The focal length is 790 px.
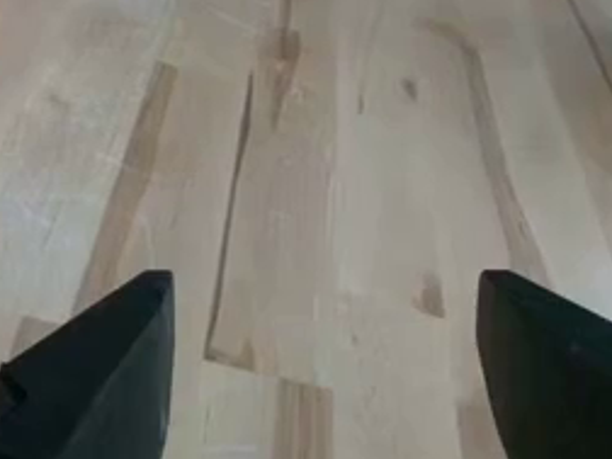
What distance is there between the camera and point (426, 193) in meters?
0.36

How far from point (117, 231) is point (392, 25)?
0.25 meters

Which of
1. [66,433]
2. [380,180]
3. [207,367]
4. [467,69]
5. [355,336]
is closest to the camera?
[66,433]

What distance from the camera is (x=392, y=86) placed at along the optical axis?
0.42m

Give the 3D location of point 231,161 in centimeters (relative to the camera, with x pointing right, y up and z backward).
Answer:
(-3.2, 2.9, -33.4)

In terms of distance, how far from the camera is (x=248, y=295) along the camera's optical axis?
0.29 m

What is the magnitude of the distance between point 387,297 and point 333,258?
26 millimetres

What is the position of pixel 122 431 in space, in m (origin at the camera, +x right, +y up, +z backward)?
(-0.019, -0.021, -0.082)

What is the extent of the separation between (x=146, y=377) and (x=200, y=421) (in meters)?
0.16

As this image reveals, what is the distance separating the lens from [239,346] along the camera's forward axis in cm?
27.0

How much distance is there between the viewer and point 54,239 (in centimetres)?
27.5

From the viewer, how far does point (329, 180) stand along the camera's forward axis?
346 mm

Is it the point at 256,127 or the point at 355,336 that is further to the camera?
the point at 256,127

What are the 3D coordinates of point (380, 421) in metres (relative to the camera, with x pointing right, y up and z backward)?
(0.024, -0.063, -0.269)

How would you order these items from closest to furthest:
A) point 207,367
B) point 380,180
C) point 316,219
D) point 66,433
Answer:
point 66,433
point 207,367
point 316,219
point 380,180

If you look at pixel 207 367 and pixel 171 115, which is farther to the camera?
pixel 171 115

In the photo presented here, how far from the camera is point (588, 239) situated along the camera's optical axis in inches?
14.94

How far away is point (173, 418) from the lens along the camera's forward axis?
24.3 centimetres

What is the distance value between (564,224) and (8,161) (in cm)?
25.1

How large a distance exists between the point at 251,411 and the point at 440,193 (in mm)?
155

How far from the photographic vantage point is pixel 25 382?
74 millimetres

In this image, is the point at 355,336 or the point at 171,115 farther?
the point at 171,115

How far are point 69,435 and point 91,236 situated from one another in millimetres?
222
